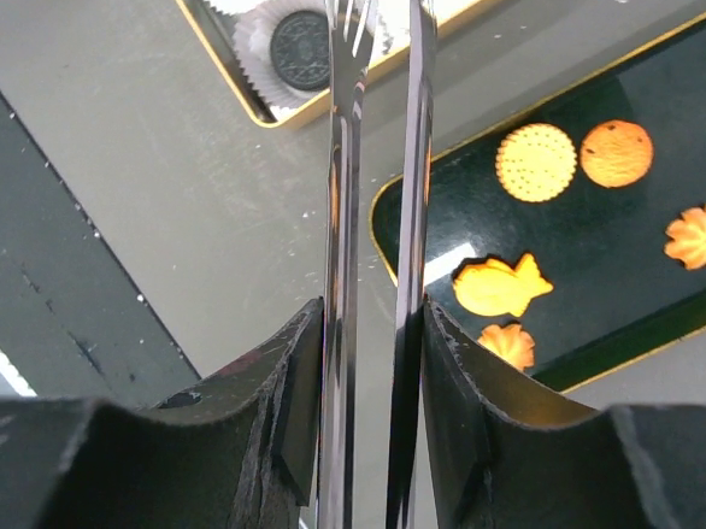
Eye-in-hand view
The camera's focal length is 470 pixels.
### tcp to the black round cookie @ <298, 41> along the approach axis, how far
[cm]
19.2 cm

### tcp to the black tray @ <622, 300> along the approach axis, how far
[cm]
9.7 cm

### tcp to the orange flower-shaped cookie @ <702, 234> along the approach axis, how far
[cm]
11.9 cm

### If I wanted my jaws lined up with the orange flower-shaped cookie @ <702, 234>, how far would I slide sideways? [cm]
21.1 cm right

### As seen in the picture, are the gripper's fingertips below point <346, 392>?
no

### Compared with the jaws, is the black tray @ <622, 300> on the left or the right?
right

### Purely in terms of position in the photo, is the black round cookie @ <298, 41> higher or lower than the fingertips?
higher

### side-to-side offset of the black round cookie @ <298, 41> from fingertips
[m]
0.048 m left

